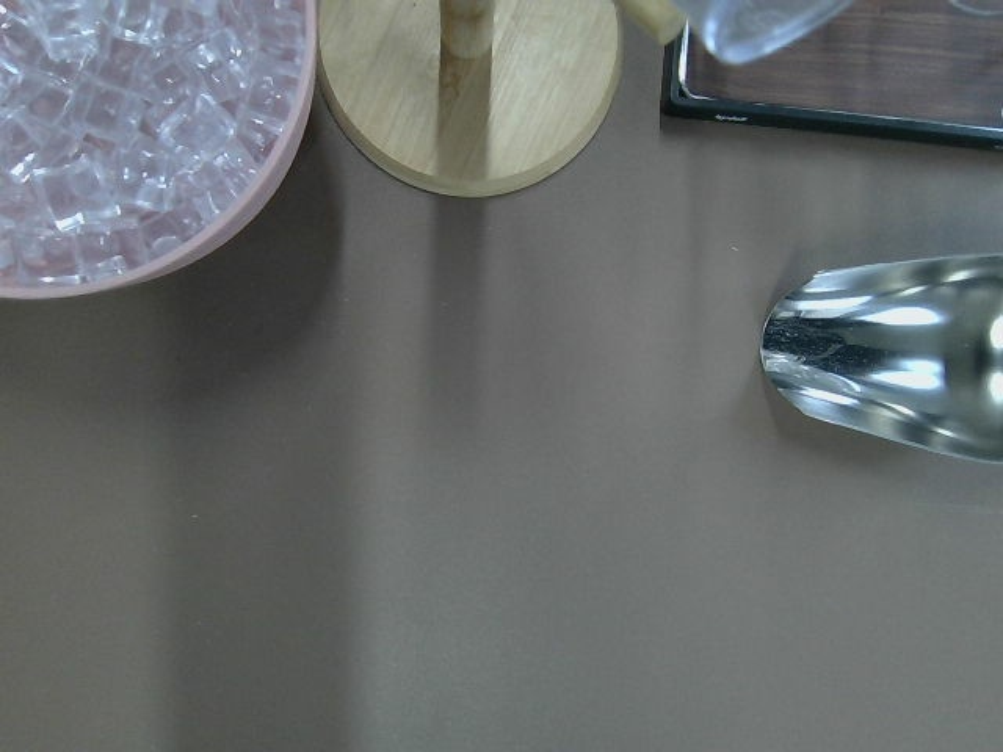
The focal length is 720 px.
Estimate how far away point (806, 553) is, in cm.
37.3
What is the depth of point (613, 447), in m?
0.367
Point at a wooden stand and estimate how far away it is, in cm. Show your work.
Location: (472, 97)
Edges: (326, 97), (610, 97)
Size in pixels = 610 - 326 = 284 px
Physical size ~ 13.7 cm
Distance from the camera = focal length * physical size / size in pixels = 720 * 13.7 / 284 = 34.7 cm
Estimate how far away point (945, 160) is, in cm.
37.8
